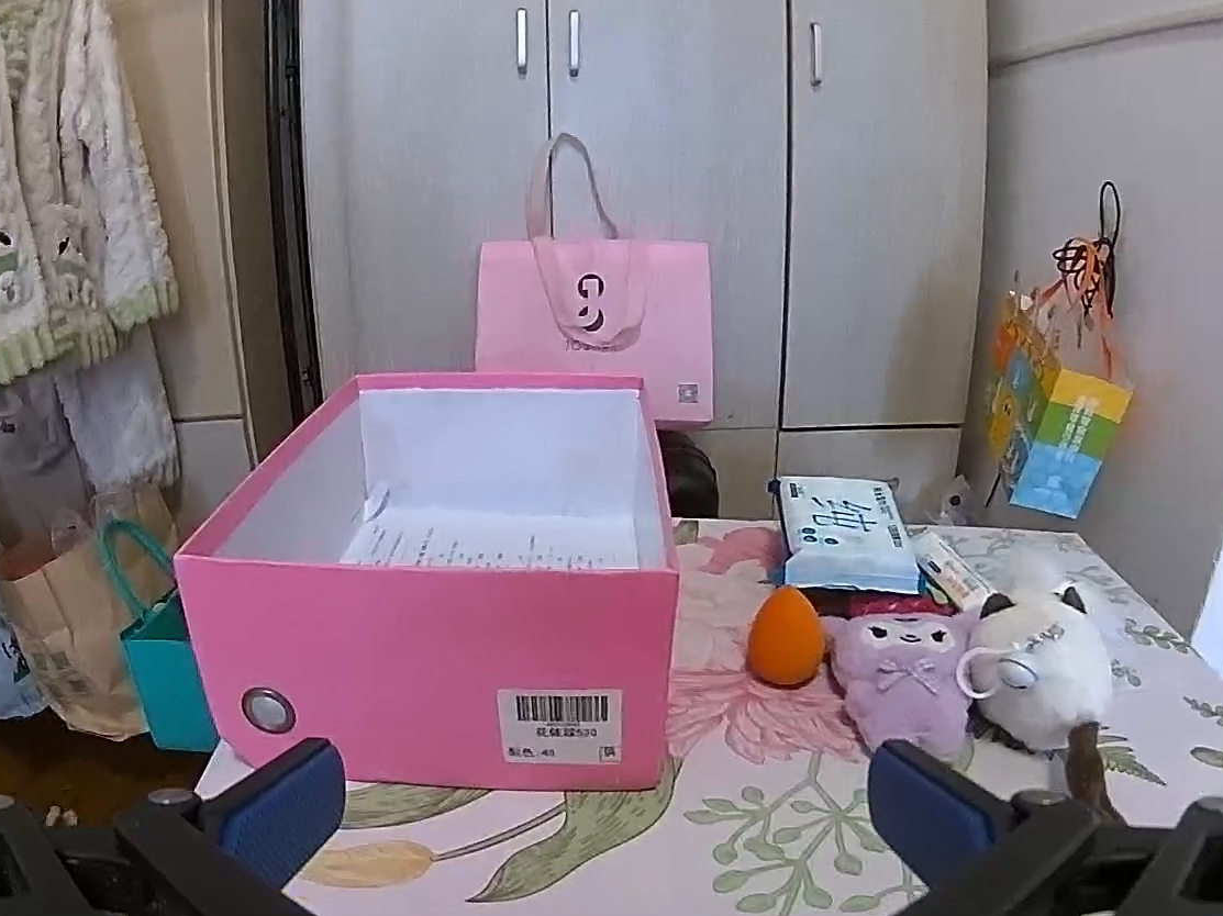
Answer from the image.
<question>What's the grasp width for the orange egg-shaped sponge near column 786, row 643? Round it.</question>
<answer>4 cm</answer>
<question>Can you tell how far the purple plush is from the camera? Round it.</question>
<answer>38 cm</answer>
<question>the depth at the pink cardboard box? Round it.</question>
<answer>30 cm</answer>
